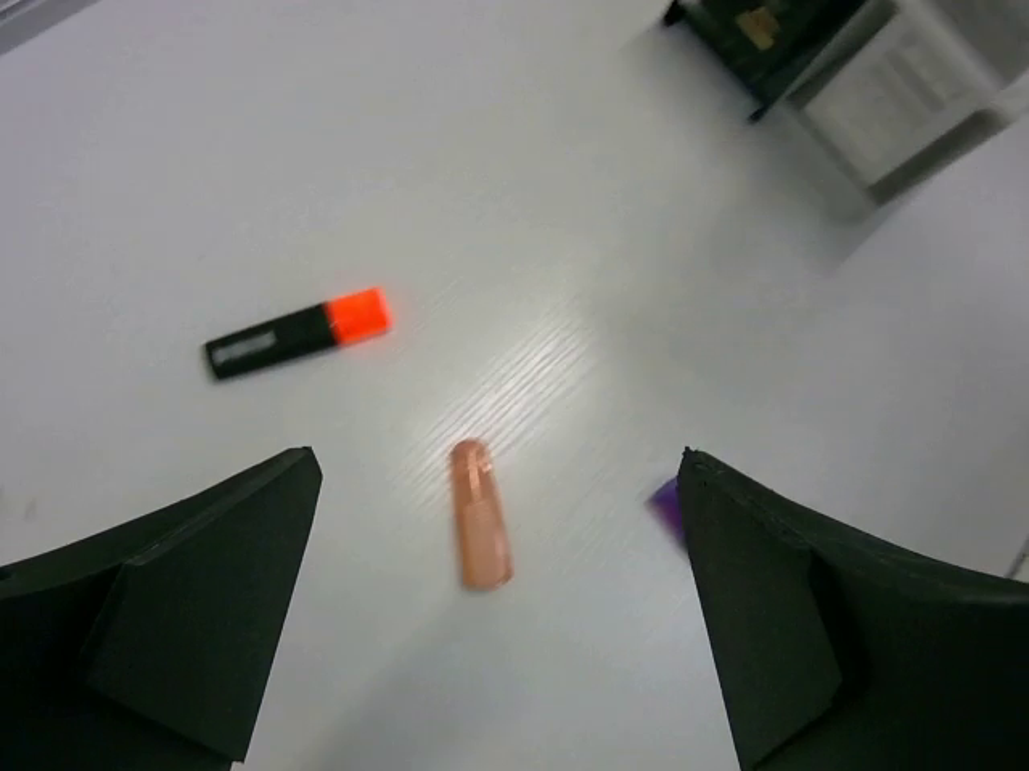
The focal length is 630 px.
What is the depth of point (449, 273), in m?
0.40
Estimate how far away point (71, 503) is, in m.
0.33
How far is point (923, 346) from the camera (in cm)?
45.7
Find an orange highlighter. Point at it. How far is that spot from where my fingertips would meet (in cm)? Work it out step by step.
Where the fingertips would meet: at (491, 464), depth ≈ 14.9 cm
Orange highlighter: at (348, 320), depth ≈ 36.8 cm
Forward = object depth - fingertip depth = 36.8 - 14.9 = 21.9 cm
Right of the fingertips ≈ -9.4 cm
Down from the fingertips ≈ -5.7 cm
Distance = √(forward² + right² + down²) = √(21.9² + (-9.4)² + (-5.7)²) = 24.5 cm
